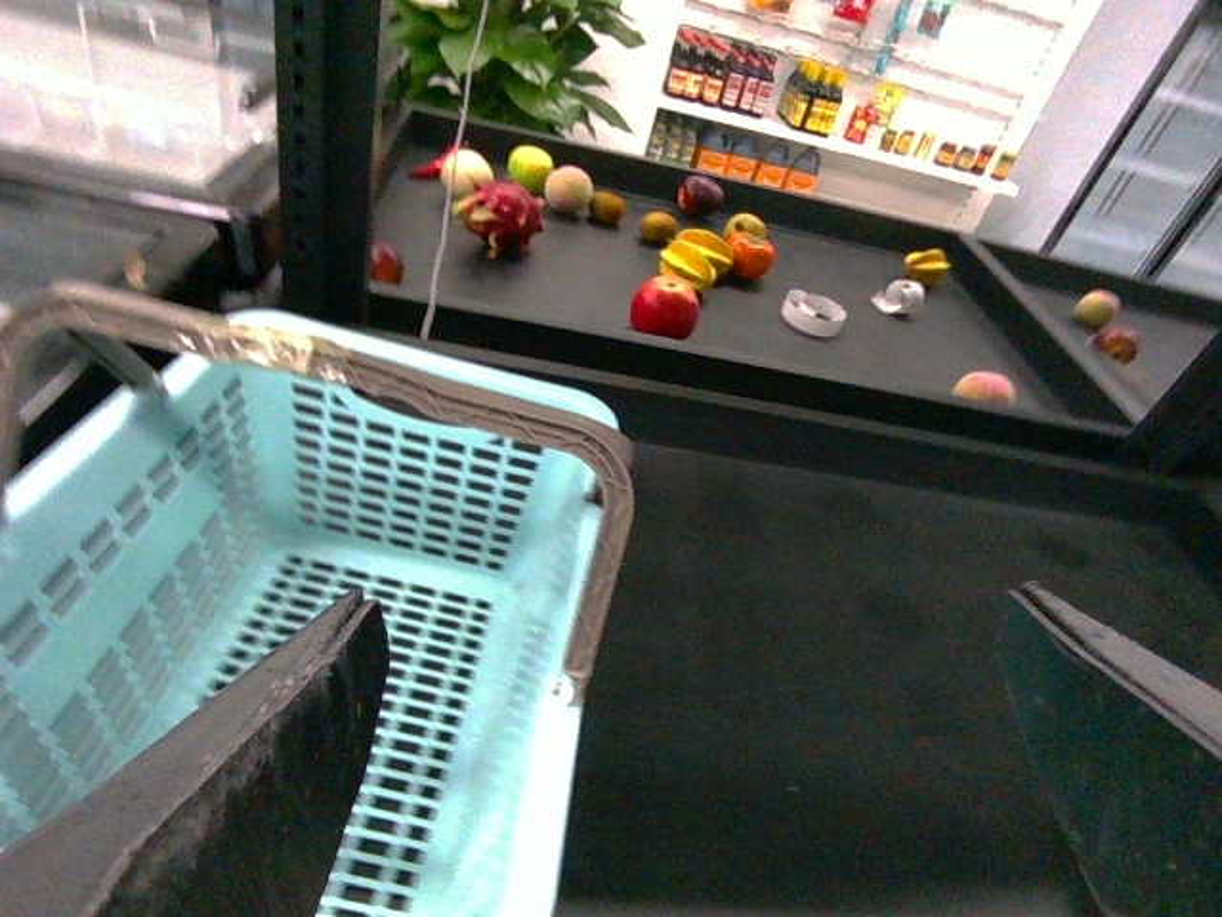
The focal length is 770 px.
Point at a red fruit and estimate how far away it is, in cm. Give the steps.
Location: (663, 310)
Endpoints: (633, 300), (697, 312)
Size in the image = √((697 − 633)² + (312 − 300)²) = 65 px
Physical size ≈ 8.9 cm
Depth = focal length × physical size / size in the image = 770 × 8.9 / 65 = 105.4 cm
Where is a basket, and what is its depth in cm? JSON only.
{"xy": [298, 463], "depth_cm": 58.8}
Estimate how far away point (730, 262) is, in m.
1.27
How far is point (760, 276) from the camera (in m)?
1.33
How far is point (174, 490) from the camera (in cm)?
46.7
